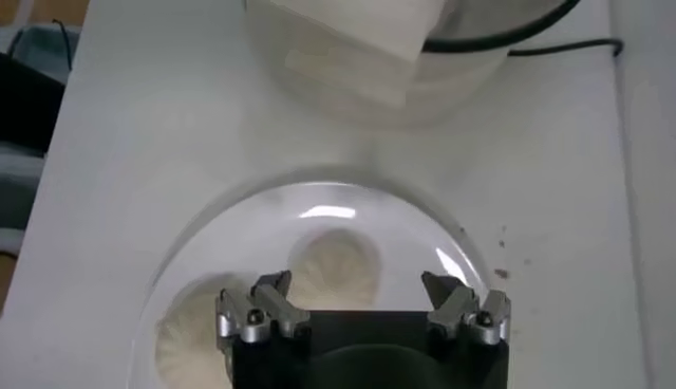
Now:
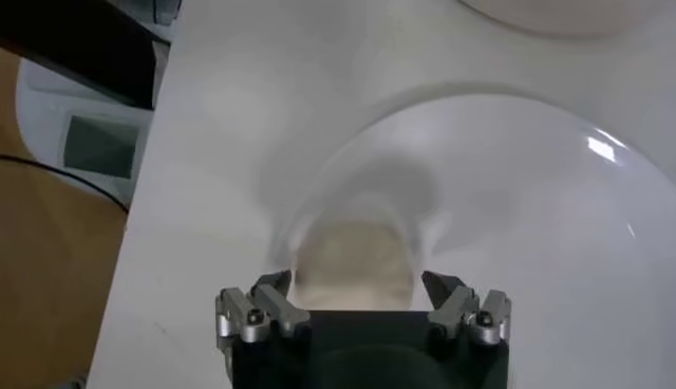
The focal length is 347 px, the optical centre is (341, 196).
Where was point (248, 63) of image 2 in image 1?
[123, 156]
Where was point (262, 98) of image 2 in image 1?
[135, 186]
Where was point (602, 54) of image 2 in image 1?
[417, 138]
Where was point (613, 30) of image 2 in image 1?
[424, 118]
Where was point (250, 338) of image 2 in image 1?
on the gripper
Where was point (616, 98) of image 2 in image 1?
[427, 173]
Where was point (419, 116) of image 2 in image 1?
[265, 199]
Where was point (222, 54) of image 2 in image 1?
[99, 148]
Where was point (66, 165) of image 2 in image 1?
out of view
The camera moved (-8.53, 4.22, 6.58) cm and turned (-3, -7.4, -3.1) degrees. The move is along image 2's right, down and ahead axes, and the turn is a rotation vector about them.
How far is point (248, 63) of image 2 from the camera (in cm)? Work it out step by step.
Same point in image 1: (123, 156)
Lens distortion: small
Without the rotation = (123, 156) rotated by (3, 7.4, 3.1) degrees = (182, 131)
Shift in y = 131 - 63 = 68 px
Pixels from centre = 131 - 196 = -65 px
Depth = (focal length × move down - pixels from centre × move ahead) / shift = (347 × 4.22 - (-65) × 6.58) / 68 = (1464.34 - (-427.7)) / 68 = 1892.04 / 68 = 27.8 cm
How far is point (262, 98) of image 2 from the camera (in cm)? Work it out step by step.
Same point in image 1: (135, 186)
Lens distortion: small
Without the rotation = (135, 186) rotated by (3, 7.4, 3.1) degrees = (192, 160)
Shift in x = 192 - 262 = -70 px
Pixels from centre = 192 - 341 = -149 px
Depth = (focal length × move right - pixels from centre × move ahead) / shift = (347 × (-8.53) - (-149) × 6.58) / (-70) = (-2959.91 - (-980.42)) / (-70) = -1979.49 / (-70) = 28.3 cm
